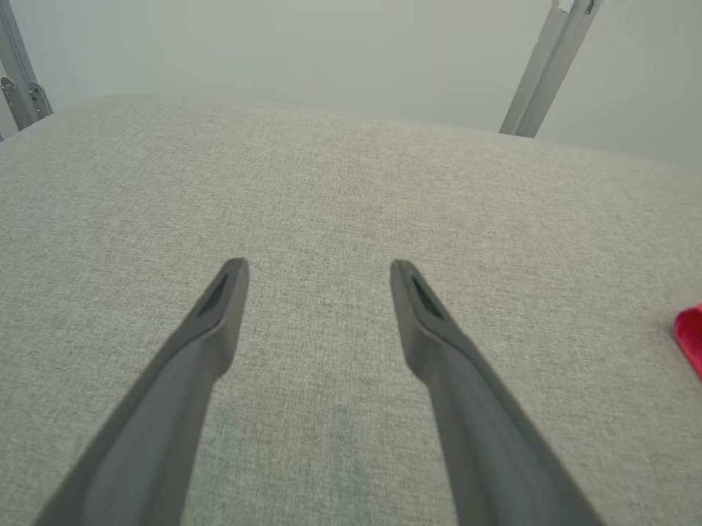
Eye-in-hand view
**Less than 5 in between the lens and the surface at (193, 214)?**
No.

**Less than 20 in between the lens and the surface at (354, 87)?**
No.

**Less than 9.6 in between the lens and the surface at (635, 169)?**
No.

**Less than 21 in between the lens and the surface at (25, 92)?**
No.

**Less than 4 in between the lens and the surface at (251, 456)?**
No.

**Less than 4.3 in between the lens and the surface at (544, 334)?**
No.

